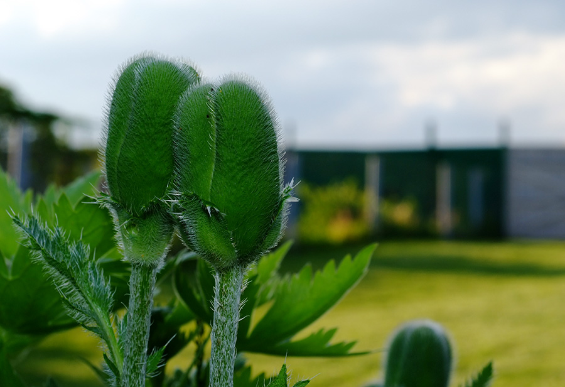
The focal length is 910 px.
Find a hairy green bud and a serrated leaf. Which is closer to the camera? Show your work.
Hairy green bud: at (142, 151), depth: about 16.6 cm
Serrated leaf: at (306, 301), depth: about 21.7 cm
Depths: 16.6 < 21.7
Closer: hairy green bud
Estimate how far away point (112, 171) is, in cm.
17.0
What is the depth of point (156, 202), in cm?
16.8
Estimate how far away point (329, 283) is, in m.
0.22
